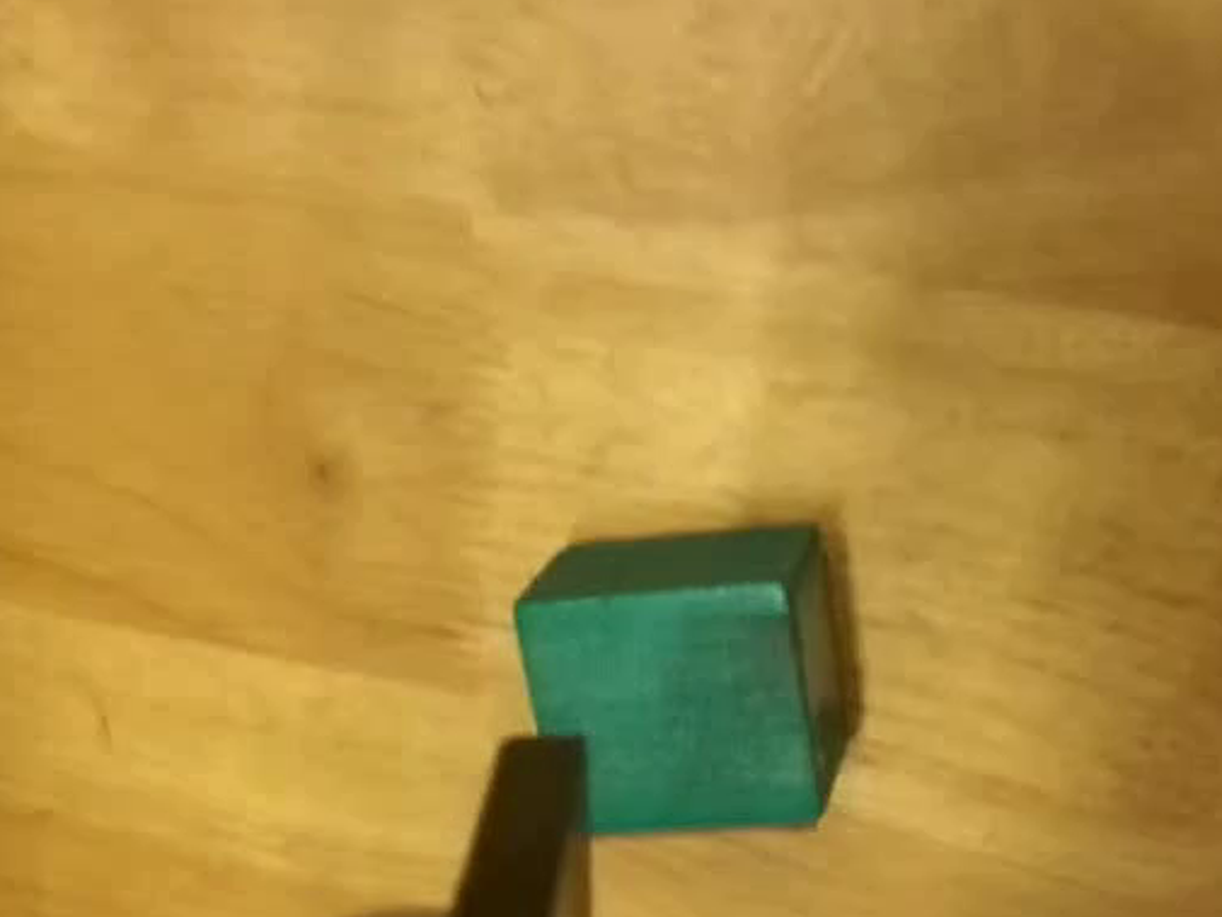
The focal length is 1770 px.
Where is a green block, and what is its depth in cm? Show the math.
Location: (693, 683)
Opposite edges: (669, 538), (692, 829)
Span in pixels = √((692 − 669)² + (829 − 538)²) = 292 px
True span ≈ 4.3 cm
Depth = focal length × true span / span in pixels = 1770 × 4.3 / 292 = 26.1 cm
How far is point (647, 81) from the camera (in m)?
0.252
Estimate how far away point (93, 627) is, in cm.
30.2
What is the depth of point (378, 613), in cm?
29.1
